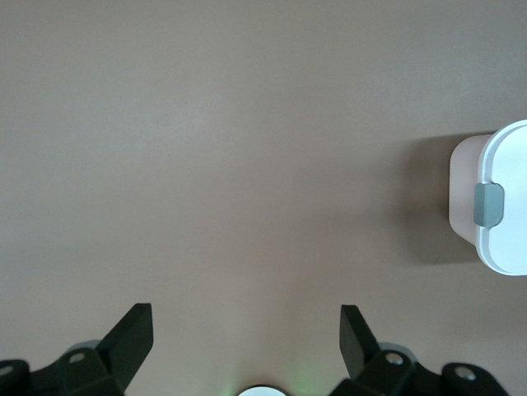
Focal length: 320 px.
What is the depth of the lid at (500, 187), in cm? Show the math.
True size ≈ 21.9 cm
Edges: (500, 129), (500, 272)
Size in the image = 272 − 129 = 143 px
Depth = focal length × true size ÷ size in the image = 320 × 21.9 ÷ 143 = 49.0 cm
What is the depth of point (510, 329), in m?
0.677
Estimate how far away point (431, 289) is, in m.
0.663
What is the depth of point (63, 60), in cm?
59.2
